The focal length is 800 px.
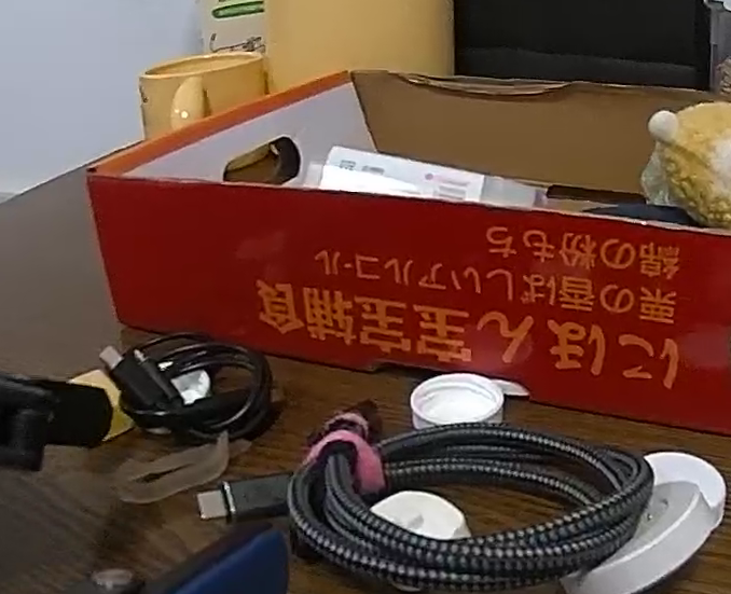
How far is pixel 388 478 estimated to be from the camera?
22.3 cm

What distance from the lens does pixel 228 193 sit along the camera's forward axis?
0.281 metres

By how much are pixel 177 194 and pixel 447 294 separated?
4.37 inches

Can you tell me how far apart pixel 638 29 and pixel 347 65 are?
216 millimetres

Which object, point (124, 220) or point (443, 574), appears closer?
point (443, 574)

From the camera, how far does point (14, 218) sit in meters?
0.537

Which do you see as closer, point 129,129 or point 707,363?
point 707,363

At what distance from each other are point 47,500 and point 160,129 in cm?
36.6

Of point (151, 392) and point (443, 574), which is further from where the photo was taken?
point (151, 392)

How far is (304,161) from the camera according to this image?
1.474 feet

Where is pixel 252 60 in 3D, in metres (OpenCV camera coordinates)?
(-0.086, -0.169, 0.561)

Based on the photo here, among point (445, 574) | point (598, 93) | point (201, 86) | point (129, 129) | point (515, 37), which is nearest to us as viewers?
point (445, 574)

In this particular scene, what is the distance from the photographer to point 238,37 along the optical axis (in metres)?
0.661

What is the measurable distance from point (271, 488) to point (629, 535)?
9.5cm

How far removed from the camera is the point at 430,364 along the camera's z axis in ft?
0.898

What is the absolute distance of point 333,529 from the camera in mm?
179

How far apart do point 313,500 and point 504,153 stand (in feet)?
1.053

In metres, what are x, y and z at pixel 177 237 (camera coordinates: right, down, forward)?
(-0.073, -0.023, 0.305)

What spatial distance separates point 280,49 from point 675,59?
0.285 metres

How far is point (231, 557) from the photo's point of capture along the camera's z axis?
4.46 inches

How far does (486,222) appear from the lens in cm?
23.8

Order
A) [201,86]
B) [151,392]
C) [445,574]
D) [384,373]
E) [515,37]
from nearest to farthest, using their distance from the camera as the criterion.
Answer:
1. [445,574]
2. [151,392]
3. [384,373]
4. [201,86]
5. [515,37]

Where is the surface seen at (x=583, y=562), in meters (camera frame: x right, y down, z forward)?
(0.045, 0.057, 0.160)
